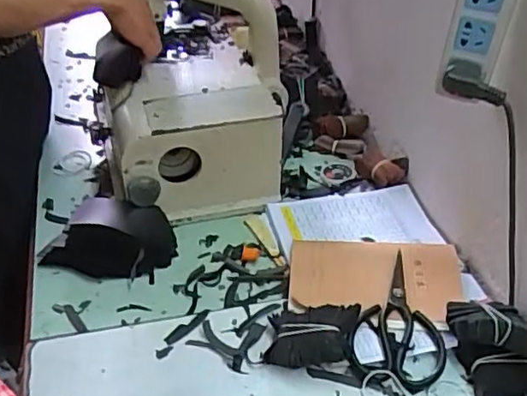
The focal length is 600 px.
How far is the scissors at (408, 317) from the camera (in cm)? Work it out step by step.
Opposite edges: (400, 254), (401, 385)
Physical size across the line of sight ≈ 14.9 cm
Apparent size = √((401 − 400)² + (385 − 254)²) = 131 px
Distance from the camera = focal length × physical size / apparent size = 600 × 14.9 / 131 = 68.2 cm
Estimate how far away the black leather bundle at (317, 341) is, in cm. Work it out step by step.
Opposite edges: (269, 319), (357, 319)
Physical size across the line of sight ≈ 9.8 cm
Apparent size = 357 − 269 = 88 px
Distance from the camera = focal length × physical size / apparent size = 600 × 9.8 / 88 = 66.8 cm
